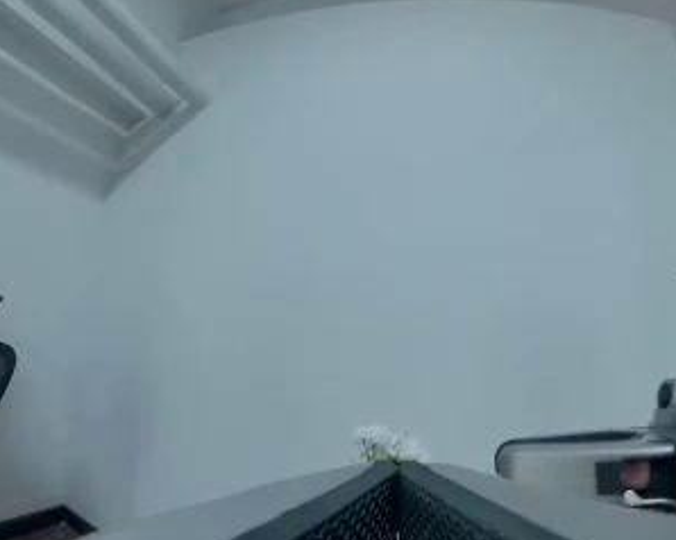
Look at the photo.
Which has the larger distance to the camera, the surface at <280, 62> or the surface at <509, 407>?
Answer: surface at <280, 62>
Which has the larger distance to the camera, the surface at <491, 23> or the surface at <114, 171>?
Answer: surface at <114, 171>
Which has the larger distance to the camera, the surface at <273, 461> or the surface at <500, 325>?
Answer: surface at <273, 461>
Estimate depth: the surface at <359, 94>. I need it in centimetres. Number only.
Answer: 117.8
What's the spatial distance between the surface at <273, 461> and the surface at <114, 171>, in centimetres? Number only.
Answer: 153.5
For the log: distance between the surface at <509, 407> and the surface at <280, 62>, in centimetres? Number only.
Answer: 154.4
